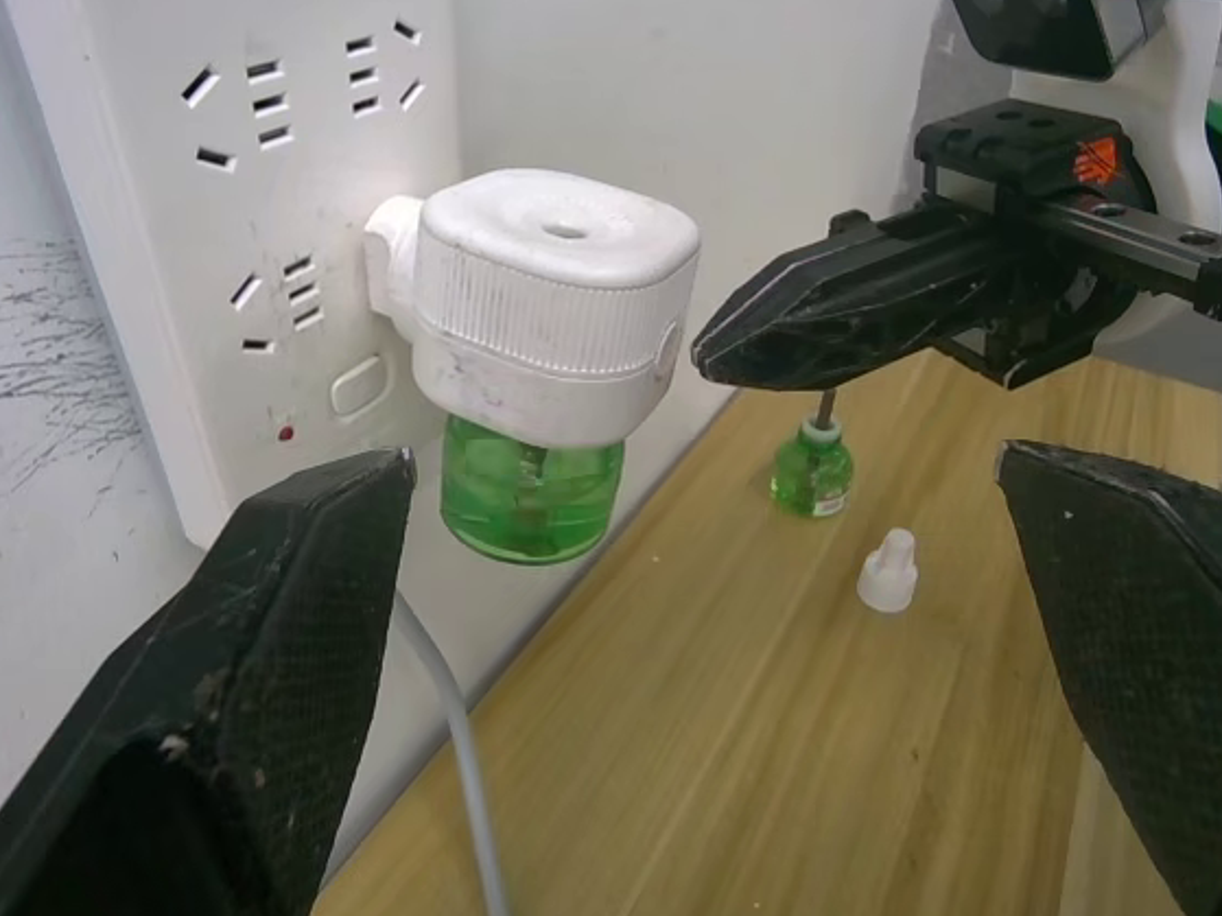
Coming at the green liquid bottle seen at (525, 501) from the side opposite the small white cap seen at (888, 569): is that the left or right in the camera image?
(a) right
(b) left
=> b
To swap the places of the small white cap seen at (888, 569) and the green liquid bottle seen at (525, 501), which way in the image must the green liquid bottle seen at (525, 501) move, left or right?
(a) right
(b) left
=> a
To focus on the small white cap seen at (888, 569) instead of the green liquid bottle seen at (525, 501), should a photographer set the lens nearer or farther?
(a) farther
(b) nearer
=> a
